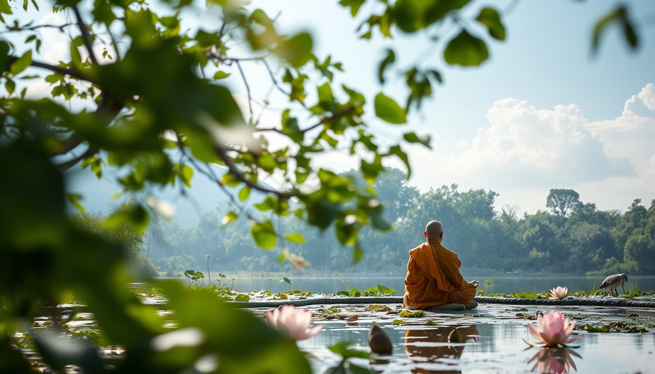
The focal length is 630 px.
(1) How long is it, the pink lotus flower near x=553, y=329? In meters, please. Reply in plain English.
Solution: The real-world length of the pink lotus flower near x=553, y=329 comes to approximately 0.25 m.
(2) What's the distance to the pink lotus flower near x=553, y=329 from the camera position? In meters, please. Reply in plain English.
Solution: The pink lotus flower near x=553, y=329 sits 2.91 m from the camera.
